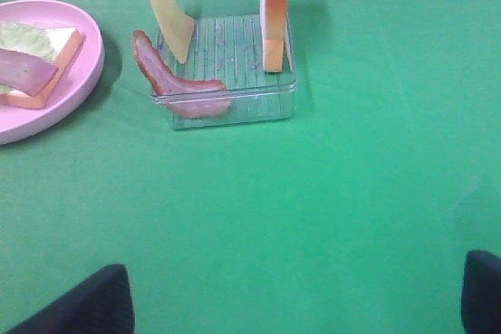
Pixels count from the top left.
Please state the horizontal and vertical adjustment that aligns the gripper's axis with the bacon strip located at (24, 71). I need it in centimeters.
25.3 cm to the left, then 0.3 cm up
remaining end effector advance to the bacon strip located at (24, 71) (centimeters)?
35.9 cm
